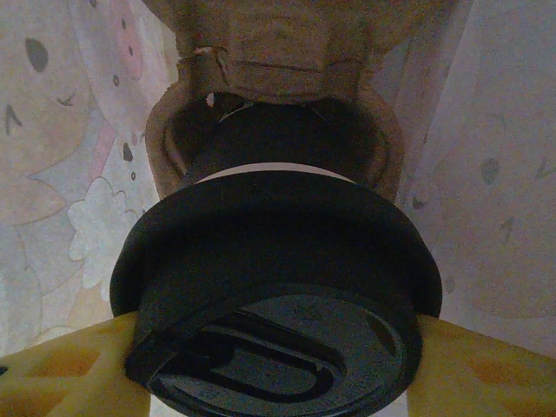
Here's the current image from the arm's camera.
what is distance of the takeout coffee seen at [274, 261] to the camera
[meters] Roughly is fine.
0.07 m from the camera.
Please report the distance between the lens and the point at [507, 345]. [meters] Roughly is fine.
Its depth is about 0.07 m.
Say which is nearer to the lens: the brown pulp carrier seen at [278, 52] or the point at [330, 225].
Pretty sure it's the point at [330, 225].
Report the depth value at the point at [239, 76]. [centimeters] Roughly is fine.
Looks like 13 cm.
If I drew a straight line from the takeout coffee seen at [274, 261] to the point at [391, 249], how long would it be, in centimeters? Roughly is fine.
Best guess: 3 cm.
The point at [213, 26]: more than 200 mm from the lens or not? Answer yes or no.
No
